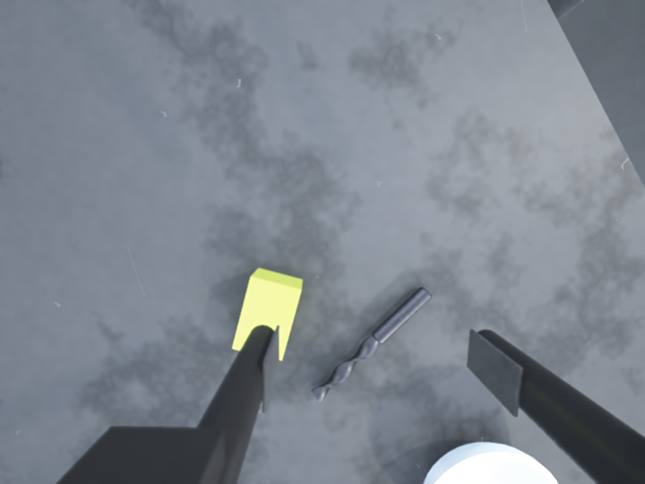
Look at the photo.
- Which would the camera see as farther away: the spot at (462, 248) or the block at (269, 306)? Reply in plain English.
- The spot at (462, 248), it's more distant.
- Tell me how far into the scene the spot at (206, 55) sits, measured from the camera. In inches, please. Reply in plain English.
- Estimated at 6.0 inches.
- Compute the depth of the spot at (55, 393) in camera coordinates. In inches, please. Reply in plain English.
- It's roughly 6.7 inches from the lens.
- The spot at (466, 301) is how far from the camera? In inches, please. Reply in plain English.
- About 6.8 inches.
